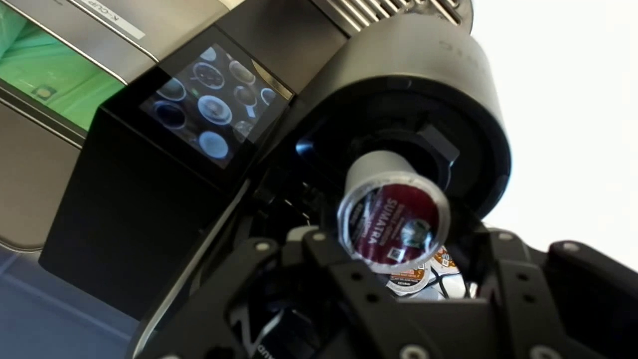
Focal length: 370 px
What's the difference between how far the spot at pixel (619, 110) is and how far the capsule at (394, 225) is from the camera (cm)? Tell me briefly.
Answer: About 29.2cm further away.
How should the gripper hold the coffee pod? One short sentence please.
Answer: Grip it gently by the sides so the cup isn't crushed and the foil lid isn't punctured.
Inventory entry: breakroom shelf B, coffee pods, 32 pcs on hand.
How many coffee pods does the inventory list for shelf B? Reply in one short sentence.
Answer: The inventory lists 32 pcs on hand.
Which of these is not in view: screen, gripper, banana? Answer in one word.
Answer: Banana
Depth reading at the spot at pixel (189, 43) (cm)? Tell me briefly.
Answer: 24.6cm or so.
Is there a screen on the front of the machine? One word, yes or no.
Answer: Yes
